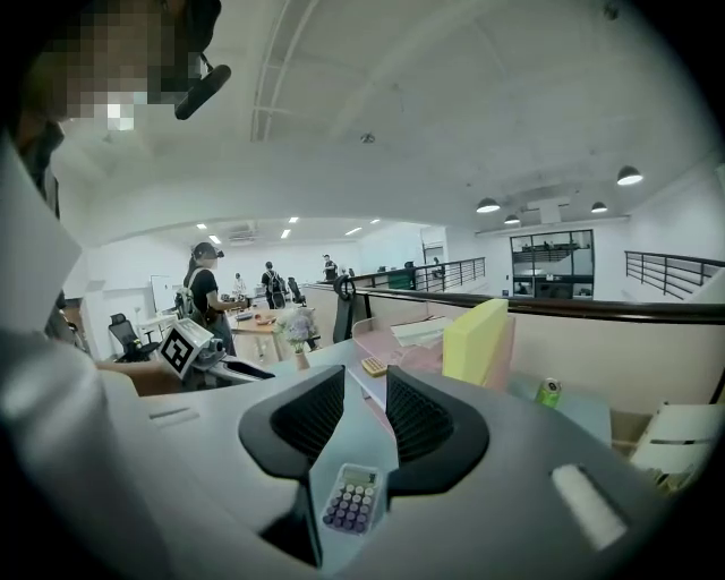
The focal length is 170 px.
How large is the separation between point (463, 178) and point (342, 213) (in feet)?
11.33

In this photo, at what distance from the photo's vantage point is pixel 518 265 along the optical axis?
5.61 meters

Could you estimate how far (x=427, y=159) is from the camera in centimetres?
312.5

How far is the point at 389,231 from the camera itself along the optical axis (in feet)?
20.36

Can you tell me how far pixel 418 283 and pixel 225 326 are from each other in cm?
430.4

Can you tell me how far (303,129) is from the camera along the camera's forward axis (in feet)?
7.06

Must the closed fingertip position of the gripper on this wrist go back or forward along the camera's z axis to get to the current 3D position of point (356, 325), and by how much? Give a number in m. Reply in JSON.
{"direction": "forward", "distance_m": 0.392}

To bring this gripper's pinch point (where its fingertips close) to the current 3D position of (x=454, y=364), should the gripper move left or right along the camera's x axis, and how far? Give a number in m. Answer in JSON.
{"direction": "right", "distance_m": 0.165}

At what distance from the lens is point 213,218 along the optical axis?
187.8 cm

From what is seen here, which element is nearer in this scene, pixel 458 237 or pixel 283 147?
pixel 283 147

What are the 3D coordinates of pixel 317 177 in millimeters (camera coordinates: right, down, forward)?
(-779, -1798, 2581)

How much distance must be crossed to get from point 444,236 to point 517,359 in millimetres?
5572

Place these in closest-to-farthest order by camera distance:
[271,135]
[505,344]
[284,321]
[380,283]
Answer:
1. [505,344]
2. [284,321]
3. [271,135]
4. [380,283]

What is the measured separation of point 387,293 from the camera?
3.600 feet

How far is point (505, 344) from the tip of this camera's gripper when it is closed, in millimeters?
444

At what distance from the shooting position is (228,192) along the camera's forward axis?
1942mm

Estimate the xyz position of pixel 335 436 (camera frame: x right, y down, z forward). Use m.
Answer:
(-0.078, 0.429, 0.382)

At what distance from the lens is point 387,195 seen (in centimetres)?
331.6

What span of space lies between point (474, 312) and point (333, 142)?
11.609 feet

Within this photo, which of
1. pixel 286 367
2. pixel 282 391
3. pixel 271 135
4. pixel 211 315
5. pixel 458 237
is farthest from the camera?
pixel 458 237

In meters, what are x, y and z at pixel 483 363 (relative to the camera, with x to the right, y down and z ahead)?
(0.245, 0.164, 0.292)

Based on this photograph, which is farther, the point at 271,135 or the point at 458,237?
the point at 458,237

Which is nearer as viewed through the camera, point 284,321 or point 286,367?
point 284,321

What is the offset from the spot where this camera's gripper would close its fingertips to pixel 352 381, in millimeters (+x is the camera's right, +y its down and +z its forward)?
(-38, 346, 535)

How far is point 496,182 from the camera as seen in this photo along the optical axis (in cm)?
368.9

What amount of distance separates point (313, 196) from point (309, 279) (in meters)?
3.88

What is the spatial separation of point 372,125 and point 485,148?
2424 millimetres
